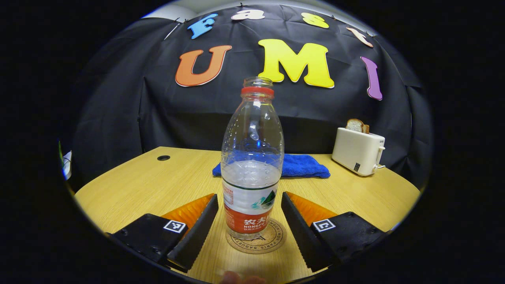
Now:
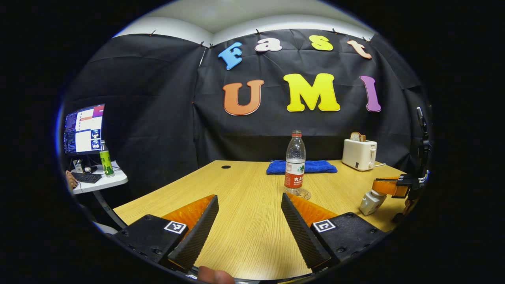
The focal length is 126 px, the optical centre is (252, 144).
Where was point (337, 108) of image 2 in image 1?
[331, 84]
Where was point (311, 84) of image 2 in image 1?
[296, 52]
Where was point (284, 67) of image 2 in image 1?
[262, 33]
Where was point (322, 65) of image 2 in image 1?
[313, 37]
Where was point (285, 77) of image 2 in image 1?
[260, 42]
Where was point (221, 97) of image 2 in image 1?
[175, 66]
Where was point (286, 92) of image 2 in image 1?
[260, 58]
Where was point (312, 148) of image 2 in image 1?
[292, 135]
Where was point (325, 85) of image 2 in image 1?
[316, 55]
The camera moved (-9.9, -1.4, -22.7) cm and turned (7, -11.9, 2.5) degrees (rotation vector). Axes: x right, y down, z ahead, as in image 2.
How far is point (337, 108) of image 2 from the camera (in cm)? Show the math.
Same point in image 1: (331, 84)
Lens distortion: too large to triangulate
Estimated depth ≈ 59.1 cm
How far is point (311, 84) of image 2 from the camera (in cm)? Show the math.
Same point in image 1: (296, 52)
Lens distortion: too large to triangulate
Estimated depth ≈ 61.7 cm
